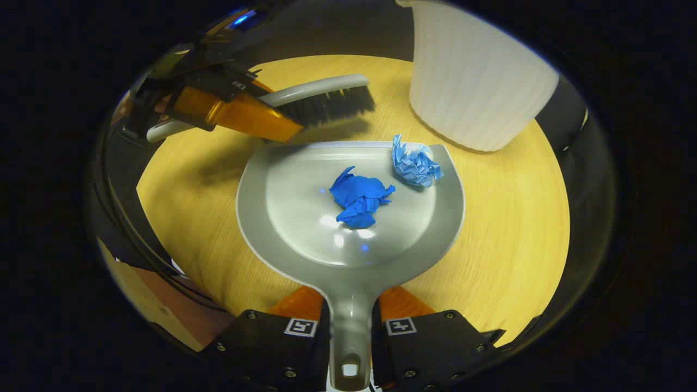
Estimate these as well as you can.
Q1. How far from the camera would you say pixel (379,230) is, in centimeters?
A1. ~15.6 centimeters

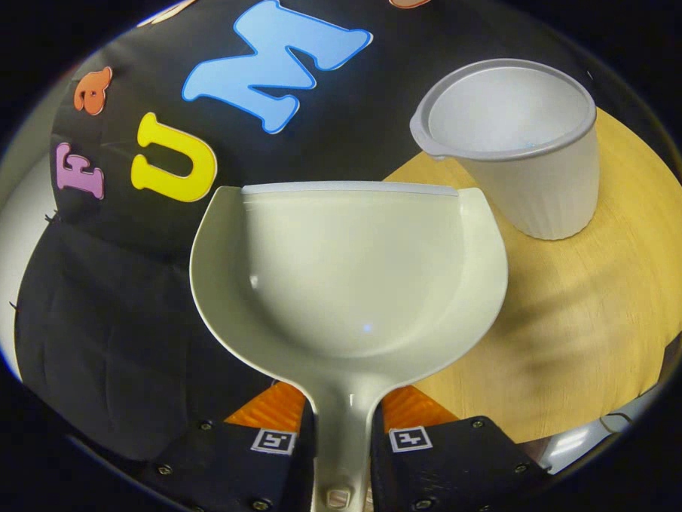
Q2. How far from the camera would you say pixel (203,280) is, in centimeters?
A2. ~13.2 centimeters

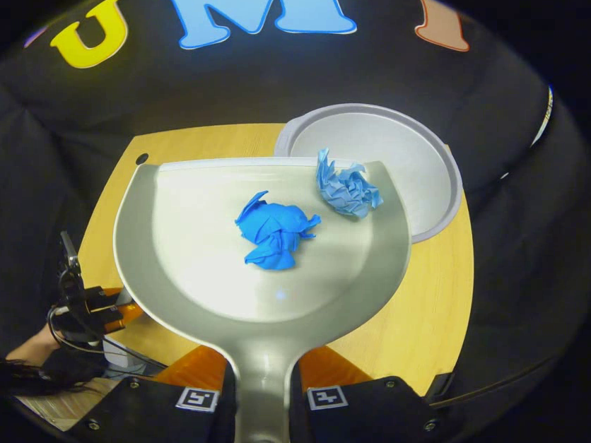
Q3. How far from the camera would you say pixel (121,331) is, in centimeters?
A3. ~31.1 centimeters

